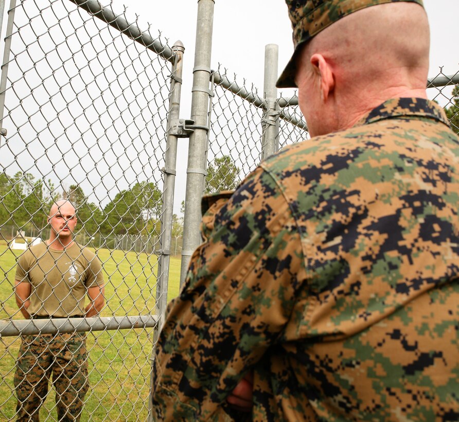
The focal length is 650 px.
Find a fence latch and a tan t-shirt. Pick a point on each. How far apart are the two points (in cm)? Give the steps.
Fence latch: at (184, 127), depth: about 262.5 cm
Tan t-shirt: at (58, 278), depth: about 397.4 cm
Difference across the image: about 113.9 cm
Depth difference = 397.4 - 262.5 = 134.9 cm
Total distance = sqrt(difference across the image^2 + depth difference^2) = sqrt(113.9^2 + 134.9^2) = 176.6 cm
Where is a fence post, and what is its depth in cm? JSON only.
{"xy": [169, 200], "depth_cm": 267.6}
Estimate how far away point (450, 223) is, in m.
1.603
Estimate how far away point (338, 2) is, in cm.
175.2
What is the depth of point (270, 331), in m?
1.618
